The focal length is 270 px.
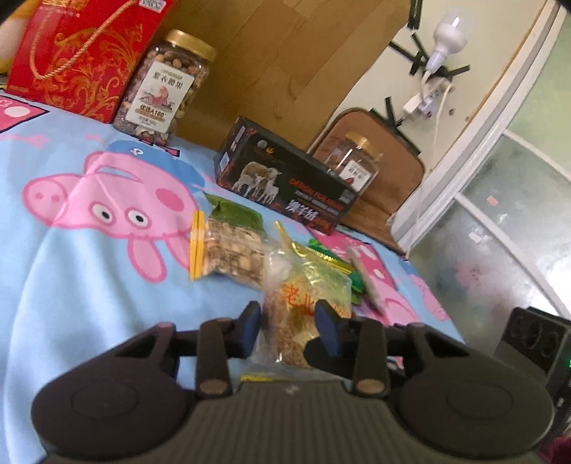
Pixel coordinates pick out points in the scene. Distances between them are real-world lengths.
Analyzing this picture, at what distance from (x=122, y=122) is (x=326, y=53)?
40.6 centimetres

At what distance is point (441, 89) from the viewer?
20.04 inches

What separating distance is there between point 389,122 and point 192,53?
503 millimetres

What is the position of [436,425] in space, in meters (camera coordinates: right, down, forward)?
(0.032, 0.040, 0.042)

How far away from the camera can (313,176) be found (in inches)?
14.42

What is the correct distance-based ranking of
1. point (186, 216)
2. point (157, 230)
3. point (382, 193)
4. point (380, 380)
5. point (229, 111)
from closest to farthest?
point (380, 380), point (157, 230), point (186, 216), point (229, 111), point (382, 193)

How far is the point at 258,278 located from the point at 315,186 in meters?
0.21

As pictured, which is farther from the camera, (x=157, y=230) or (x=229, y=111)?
(x=229, y=111)

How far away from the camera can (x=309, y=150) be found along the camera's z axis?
0.59 meters

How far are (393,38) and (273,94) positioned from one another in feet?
1.07

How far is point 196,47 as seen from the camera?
10.46 inches

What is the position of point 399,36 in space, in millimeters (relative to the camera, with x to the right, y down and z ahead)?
(252, -487, 441)

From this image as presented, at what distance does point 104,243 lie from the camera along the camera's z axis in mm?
146

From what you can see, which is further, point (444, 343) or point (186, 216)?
point (186, 216)

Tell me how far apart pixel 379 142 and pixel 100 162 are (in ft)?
1.97

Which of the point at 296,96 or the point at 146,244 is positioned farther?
the point at 296,96

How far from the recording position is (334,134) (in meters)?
0.56

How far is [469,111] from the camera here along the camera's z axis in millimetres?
641

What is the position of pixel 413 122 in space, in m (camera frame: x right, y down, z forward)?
(0.332, -0.332, 0.613)

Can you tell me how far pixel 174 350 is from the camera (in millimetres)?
83

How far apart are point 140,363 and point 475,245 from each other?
0.80 meters

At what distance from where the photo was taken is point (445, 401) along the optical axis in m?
0.05

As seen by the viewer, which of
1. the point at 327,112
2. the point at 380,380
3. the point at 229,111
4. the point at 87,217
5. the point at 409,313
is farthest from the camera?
the point at 327,112
